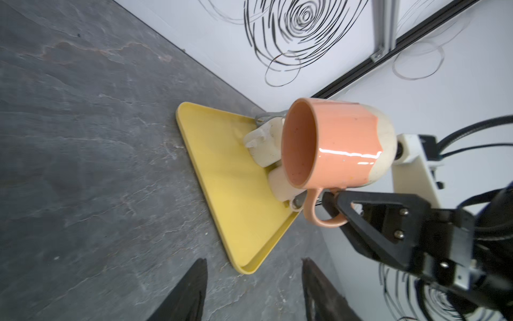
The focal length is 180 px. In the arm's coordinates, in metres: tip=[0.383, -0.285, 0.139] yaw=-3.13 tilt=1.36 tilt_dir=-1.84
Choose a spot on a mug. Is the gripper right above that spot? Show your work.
Mug: at (339, 143)
Where the gripper would land: (130, 299)
Error right in the image ≈ 0.045 m
Error up in the image ≈ 0.090 m
Image right, in the arm's axes = (cos(yaw), sin(yaw)) = (cos(-3.13), sin(-3.13)) = (-1.000, -0.012)
Image up, in the arm's axes = (-sin(yaw), cos(yaw)) = (0.012, -1.000)
Move = error right × image right + error up × image up = 0.045 × (-1.000, -0.012) + 0.090 × (0.012, -1.000) = (-0.044, -0.091) m
Target = tip + move = (0.383, -0.285) + (-0.044, -0.091) = (0.339, -0.376) m
Distance to move = √((-0.044)² + (-0.091)²) = 0.101 m
Lined up (within 0.02 m)? 0.101 ≥ 0.02, so no
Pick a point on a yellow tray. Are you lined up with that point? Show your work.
Yellow tray: at (253, 220)
Where the gripper would land: (130, 299)
Error right in the image ≈ 0.159 m
Error up in the image ≈ 0.128 m
Image right, in the arm's axes = (cos(yaw), sin(yaw)) = (cos(-3.13), sin(-3.13)) = (-1.000, -0.012)
Image up, in the arm's axes = (-sin(yaw), cos(yaw)) = (0.012, -1.000)
Move = error right × image right + error up × image up = 0.159 × (-1.000, -0.012) + 0.128 × (0.012, -1.000) = (-0.157, -0.130) m
Target = tip + move = (0.383, -0.285) + (-0.157, -0.130) = (0.226, -0.415) m
Distance to move = √((-0.157)² + (-0.130)²) = 0.204 m
Lined up (within 0.02 m)? 0.204 ≥ 0.02, so no
